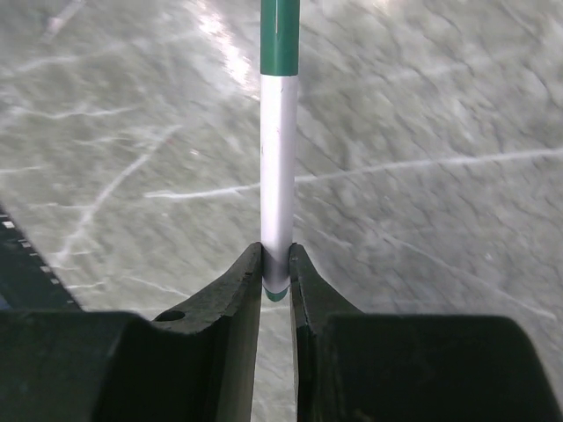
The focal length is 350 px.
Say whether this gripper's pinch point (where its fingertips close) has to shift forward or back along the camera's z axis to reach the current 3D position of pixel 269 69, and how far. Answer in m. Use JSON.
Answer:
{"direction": "back", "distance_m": 0.040}

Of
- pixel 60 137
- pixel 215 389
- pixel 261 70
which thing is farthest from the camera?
pixel 60 137

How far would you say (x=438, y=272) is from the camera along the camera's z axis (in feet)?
0.575

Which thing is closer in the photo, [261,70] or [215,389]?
[215,389]

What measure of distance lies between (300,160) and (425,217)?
67 millimetres

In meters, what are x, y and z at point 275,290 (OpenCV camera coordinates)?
(-0.005, 0.034, 0.143)

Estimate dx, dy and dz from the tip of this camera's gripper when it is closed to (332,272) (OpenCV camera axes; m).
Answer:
(0.030, 0.016, 0.040)

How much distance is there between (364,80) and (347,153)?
3.4 centimetres

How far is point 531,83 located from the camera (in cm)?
13.9

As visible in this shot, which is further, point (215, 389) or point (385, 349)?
point (215, 389)

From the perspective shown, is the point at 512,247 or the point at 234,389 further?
the point at 512,247

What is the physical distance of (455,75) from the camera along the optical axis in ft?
0.474

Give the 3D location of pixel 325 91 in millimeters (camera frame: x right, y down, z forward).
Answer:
(17, -54, 159)

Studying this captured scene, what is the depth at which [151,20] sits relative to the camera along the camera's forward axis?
16.6cm

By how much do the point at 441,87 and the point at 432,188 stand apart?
0.045 m

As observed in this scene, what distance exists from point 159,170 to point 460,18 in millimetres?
161

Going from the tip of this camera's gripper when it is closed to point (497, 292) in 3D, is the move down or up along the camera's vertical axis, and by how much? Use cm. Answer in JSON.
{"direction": "down", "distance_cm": 2.3}

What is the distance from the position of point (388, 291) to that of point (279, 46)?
0.136 metres

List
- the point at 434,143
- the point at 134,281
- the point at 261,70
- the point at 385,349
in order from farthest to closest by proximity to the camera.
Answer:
the point at 134,281 > the point at 434,143 > the point at 261,70 > the point at 385,349

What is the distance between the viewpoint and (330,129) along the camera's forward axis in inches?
6.45

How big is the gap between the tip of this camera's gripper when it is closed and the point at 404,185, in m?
0.069

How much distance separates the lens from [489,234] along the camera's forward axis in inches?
6.43

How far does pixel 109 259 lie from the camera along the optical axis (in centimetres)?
22.4

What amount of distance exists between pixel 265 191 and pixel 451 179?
0.090m

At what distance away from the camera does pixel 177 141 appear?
0.184 meters

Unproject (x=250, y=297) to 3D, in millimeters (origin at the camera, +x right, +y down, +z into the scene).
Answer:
(-11, 25, 97)

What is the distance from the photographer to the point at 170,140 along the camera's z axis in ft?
0.607
